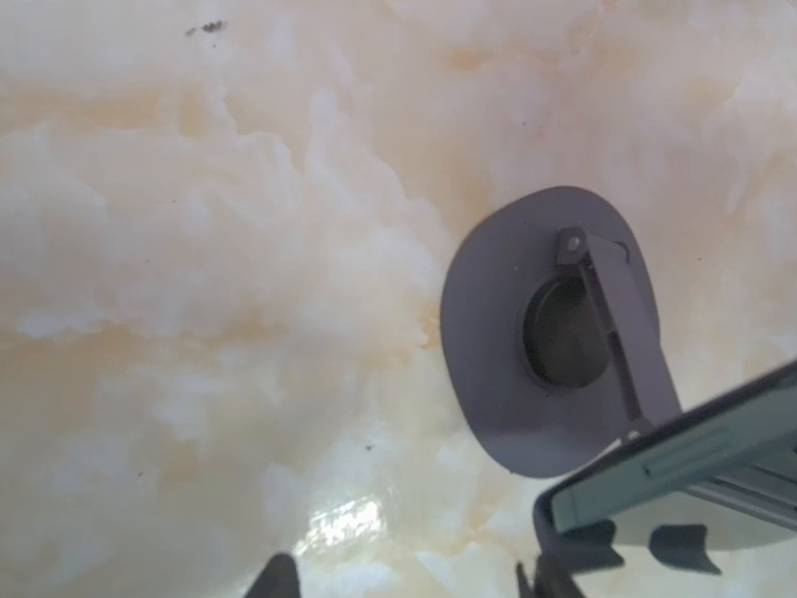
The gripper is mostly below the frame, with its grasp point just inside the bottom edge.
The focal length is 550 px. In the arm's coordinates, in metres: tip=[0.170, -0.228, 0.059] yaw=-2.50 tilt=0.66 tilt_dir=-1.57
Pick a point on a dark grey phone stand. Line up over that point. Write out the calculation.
Dark grey phone stand: at (493, 310)
Spot straight below the gripper: (318, 496)
Error right in the picture ≈ 0.053 m
Error up in the picture ≈ 0.044 m
Picture right, in the arm's axes = (cos(yaw), sin(yaw)) = (cos(-2.50), sin(-2.50)) = (-0.801, -0.598)
Picture up, in the arm's axes = (-sin(yaw), cos(yaw)) = (0.598, -0.801)
Move = error right × picture right + error up × picture up = 0.053 × (-0.801, -0.598) + 0.044 × (0.598, -0.801) = (-0.016, -0.067) m
New position = tip + move = (0.170, -0.228) + (-0.016, -0.067) = (0.154, -0.295) m
Length of the move = √((-0.016)² + (-0.067)²) = 0.069 m
Lined up already (within 0.02 m)? 0.069 ≥ 0.02, so no
